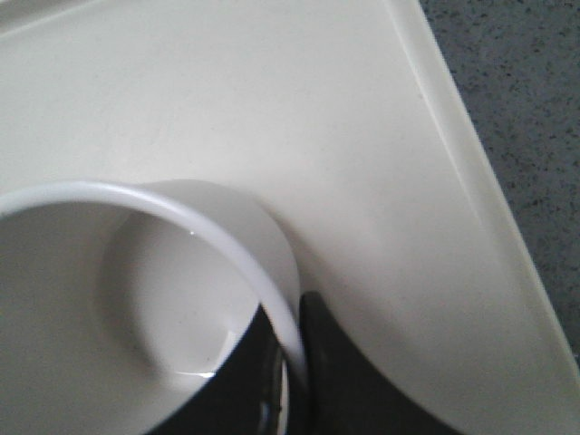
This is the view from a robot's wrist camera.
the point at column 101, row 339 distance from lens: 171 mm.
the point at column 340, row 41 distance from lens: 199 mm.
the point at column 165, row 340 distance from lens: 180 mm.
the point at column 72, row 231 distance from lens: 142 mm.
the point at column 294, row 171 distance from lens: 194 mm.
